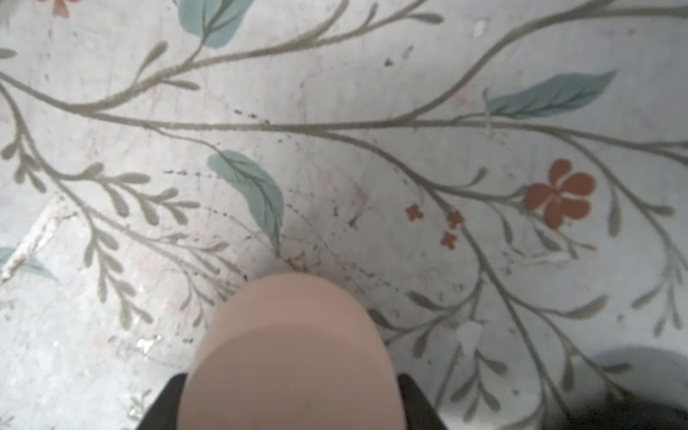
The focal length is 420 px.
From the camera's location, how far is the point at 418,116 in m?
0.099

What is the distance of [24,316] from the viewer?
0.335 ft

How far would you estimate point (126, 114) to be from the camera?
0.302 ft

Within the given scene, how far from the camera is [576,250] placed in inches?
4.40

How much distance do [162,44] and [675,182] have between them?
126 mm

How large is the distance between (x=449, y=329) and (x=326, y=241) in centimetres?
3.8

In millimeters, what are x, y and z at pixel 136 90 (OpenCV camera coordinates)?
(-49, -27, 91)

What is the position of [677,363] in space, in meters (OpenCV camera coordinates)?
(0.084, 0.034, 0.122)

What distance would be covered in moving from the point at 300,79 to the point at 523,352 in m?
0.086

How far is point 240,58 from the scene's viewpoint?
9.2 cm

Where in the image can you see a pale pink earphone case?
[288,411]

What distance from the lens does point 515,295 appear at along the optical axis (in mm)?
113

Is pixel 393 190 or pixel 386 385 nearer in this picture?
pixel 386 385

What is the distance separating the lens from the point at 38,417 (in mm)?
109

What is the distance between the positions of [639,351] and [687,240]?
29 millimetres

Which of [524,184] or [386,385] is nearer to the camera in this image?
[386,385]

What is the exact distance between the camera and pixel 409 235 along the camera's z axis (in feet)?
0.350
